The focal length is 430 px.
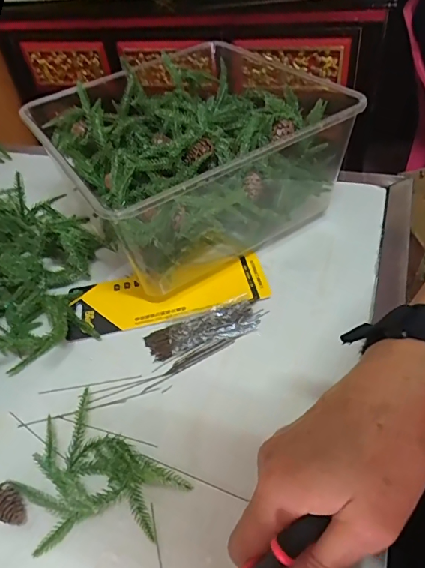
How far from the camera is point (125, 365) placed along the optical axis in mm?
425

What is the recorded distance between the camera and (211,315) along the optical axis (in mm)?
441

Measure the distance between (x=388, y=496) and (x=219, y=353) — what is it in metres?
0.25

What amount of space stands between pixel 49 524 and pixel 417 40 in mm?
1347

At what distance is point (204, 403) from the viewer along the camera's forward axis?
0.39 metres

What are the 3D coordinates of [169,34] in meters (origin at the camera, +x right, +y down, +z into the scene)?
(-0.095, -0.543, 0.937)

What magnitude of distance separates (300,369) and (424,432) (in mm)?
201

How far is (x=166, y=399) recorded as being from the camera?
394 mm

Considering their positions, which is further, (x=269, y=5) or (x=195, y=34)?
(x=195, y=34)

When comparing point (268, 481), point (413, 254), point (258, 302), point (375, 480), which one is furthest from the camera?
point (413, 254)

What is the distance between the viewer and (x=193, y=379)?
40.6 cm

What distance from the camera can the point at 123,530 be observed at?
1.041 feet

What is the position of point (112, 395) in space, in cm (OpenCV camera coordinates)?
(-9.4, 10.4, 40.2)

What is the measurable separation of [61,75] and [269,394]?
3.442ft

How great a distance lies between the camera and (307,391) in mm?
384

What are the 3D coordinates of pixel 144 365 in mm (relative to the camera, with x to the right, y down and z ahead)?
(-67, 80, 421)

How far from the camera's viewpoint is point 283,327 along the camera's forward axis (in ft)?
1.42

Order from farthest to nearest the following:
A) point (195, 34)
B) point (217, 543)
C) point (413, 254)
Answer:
point (195, 34), point (413, 254), point (217, 543)

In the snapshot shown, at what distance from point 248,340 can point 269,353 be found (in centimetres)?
2.6

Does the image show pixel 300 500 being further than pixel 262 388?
No

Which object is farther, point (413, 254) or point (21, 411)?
point (413, 254)

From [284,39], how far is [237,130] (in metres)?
0.47

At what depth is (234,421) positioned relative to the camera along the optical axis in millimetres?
376
